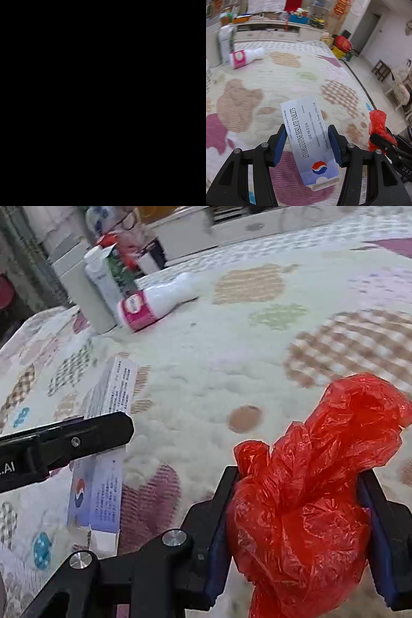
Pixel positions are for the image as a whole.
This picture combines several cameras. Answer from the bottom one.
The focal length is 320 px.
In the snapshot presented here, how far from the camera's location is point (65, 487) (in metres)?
0.285

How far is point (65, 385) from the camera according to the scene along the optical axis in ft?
1.462

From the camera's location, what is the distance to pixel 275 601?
88 millimetres

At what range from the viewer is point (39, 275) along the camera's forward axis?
7.243 feet

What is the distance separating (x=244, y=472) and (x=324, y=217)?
1.737 metres

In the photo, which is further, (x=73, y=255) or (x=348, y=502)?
(x=73, y=255)

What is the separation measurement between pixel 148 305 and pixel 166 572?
1.284 feet

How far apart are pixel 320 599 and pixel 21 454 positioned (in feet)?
0.404

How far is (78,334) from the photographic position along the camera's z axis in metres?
0.591

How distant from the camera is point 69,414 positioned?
1.247 feet

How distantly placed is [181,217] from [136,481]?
6.262 feet

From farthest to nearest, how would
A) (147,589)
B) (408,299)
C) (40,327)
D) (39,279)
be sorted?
(39,279), (40,327), (408,299), (147,589)

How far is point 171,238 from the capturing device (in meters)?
1.866

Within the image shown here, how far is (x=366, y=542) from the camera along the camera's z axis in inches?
3.17

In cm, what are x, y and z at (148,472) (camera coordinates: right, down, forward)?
(-4.5, 4.6, 24.2)

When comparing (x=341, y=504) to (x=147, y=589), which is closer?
(x=147, y=589)

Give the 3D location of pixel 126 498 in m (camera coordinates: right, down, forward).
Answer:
(-0.063, 0.064, 0.236)
